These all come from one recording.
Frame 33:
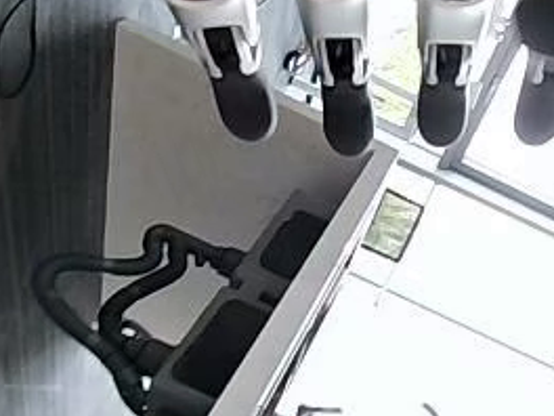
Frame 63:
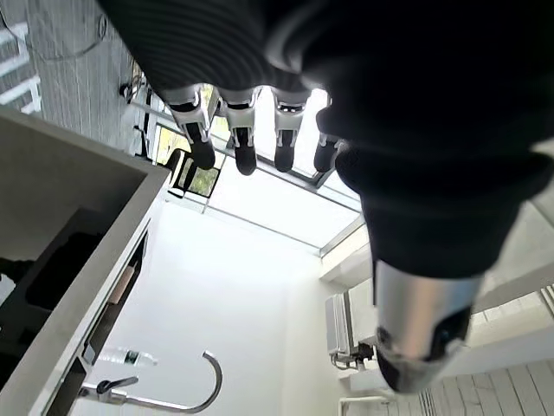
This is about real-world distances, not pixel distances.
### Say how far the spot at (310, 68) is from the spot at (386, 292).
about 7.3 centimetres

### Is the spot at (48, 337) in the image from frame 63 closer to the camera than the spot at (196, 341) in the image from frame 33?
yes

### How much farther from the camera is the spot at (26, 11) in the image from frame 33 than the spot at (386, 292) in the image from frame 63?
122.5 centimetres

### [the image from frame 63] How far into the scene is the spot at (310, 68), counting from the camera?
about 6.4 centimetres

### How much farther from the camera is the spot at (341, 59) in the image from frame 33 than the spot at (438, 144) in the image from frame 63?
16.3 centimetres

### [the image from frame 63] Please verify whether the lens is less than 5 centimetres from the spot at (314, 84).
no

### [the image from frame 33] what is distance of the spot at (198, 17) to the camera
about 17.5 centimetres

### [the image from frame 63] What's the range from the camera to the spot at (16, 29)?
about 95.6 centimetres

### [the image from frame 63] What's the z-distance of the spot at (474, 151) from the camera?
about 5.6 centimetres

